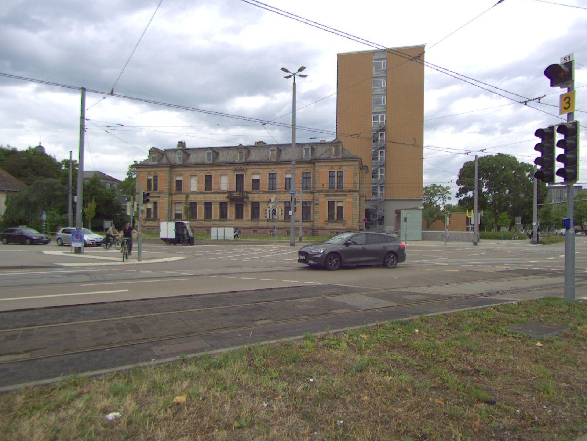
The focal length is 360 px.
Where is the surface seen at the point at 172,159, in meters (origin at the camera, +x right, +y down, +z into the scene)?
(-19.69, -9.58, 58.22)

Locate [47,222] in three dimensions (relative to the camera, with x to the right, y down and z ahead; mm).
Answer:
(-38325, 214, 54924)

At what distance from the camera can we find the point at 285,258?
17.3 m

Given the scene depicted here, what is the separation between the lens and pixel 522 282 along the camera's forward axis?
1051 centimetres

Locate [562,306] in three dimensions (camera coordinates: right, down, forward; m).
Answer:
(4.89, 1.51, 6.76)

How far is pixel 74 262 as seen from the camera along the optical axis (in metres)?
14.2

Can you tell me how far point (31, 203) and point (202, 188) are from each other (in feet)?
91.7

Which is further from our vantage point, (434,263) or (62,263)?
(434,263)

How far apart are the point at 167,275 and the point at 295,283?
13.2 feet

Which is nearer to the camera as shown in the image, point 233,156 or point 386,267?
point 386,267

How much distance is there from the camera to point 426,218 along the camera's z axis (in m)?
72.8

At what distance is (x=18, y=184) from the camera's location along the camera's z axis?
216 ft

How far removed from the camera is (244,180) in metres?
55.0

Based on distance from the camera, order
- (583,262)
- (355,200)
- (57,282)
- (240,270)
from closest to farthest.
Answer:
1. (57,282)
2. (240,270)
3. (583,262)
4. (355,200)

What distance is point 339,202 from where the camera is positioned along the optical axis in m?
51.4

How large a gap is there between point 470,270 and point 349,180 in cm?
3851

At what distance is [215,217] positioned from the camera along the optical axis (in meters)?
55.9

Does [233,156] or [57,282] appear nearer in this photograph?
[57,282]

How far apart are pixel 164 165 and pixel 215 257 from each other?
1736 inches

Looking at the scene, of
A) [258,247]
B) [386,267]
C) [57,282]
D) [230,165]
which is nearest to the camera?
[57,282]

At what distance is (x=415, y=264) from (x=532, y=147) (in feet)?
27.3

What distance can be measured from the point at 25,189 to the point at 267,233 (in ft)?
139

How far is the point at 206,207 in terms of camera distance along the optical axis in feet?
185
